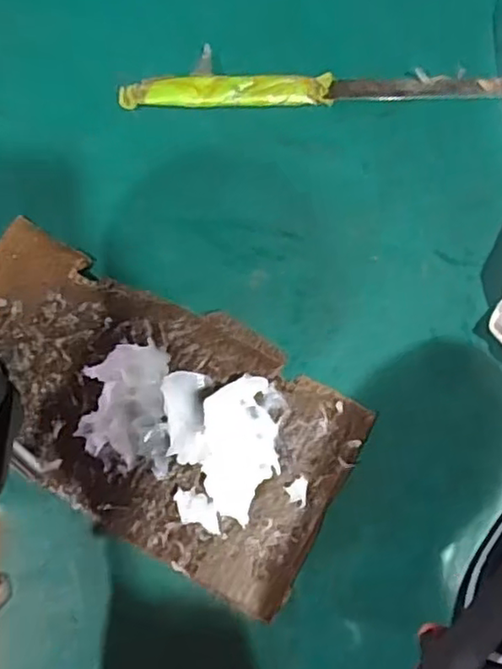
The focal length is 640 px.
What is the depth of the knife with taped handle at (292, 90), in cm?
50.2
